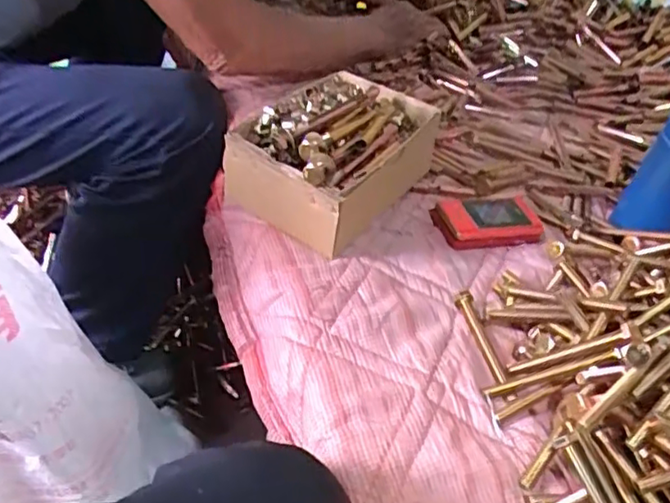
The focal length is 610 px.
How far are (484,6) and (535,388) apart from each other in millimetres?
790

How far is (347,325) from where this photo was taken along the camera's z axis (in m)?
0.481

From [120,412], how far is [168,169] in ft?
0.912

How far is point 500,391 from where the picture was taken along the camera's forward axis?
1.504ft

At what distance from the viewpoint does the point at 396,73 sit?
82.9cm

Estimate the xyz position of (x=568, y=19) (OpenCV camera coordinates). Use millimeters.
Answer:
(360, -358, 947)

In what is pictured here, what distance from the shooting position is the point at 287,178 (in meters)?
0.516

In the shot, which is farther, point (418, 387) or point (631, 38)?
point (631, 38)

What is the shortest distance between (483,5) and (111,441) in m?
0.878

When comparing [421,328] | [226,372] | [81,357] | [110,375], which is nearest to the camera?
[421,328]

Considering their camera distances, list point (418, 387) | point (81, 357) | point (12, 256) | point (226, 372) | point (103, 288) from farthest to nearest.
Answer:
1. point (226, 372)
2. point (103, 288)
3. point (81, 357)
4. point (12, 256)
5. point (418, 387)

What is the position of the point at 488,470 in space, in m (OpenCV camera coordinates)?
(0.101, 0.144, 0.404)

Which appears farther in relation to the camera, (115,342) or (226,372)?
(226,372)

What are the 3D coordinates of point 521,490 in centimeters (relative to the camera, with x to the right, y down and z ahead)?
(12.3, 15.8, 40.6)

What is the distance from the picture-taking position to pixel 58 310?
1.946ft

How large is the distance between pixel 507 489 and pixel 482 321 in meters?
0.151

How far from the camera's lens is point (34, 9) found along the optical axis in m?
0.669

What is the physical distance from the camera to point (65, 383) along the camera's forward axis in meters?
0.581

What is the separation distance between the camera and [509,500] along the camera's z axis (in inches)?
15.46

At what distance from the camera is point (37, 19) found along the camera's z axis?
0.687 meters

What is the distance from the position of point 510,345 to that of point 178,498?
0.308 m

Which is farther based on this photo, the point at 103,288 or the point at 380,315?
the point at 103,288

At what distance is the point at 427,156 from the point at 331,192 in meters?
0.178
